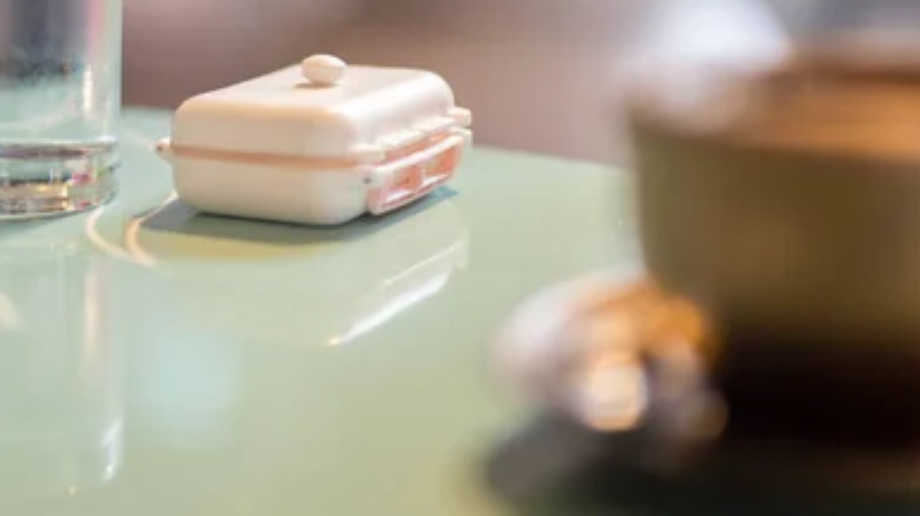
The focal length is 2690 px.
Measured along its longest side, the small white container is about 9 cm.
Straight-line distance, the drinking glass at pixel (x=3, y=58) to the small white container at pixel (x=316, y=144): 10 cm.
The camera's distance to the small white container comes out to 75 cm.
